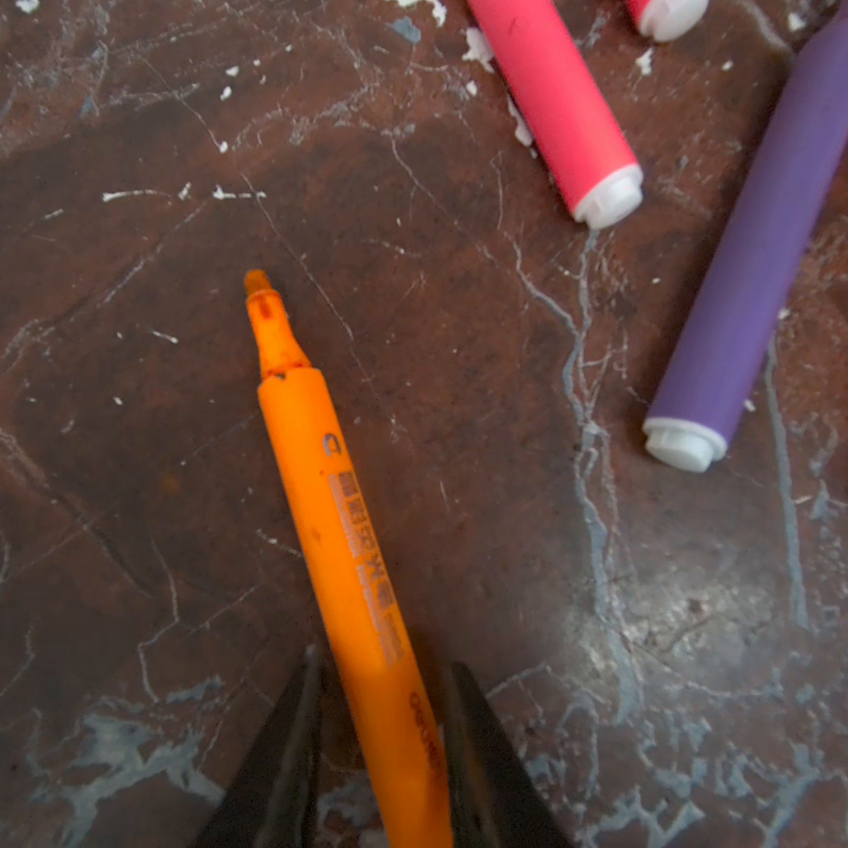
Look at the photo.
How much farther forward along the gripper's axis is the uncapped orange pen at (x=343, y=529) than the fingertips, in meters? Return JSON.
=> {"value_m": 0.016}
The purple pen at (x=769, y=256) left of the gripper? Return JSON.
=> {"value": false}
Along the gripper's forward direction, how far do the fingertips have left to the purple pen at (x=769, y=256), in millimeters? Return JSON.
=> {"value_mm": 40}
